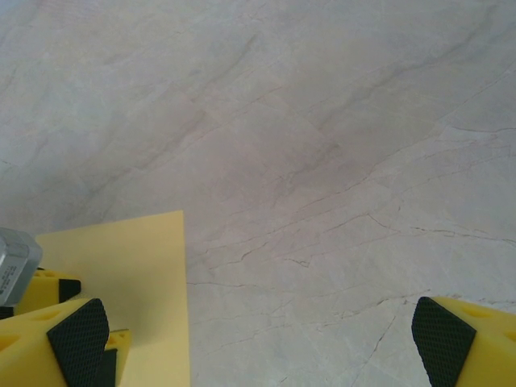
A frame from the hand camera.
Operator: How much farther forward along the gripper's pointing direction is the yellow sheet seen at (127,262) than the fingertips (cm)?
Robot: 18.3
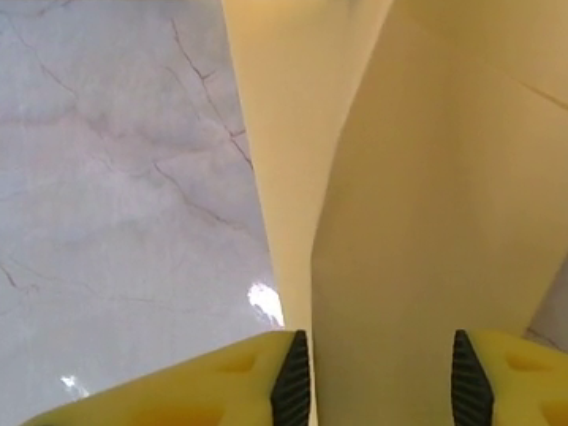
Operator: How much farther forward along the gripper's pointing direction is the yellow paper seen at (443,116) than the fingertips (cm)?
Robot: 2.4
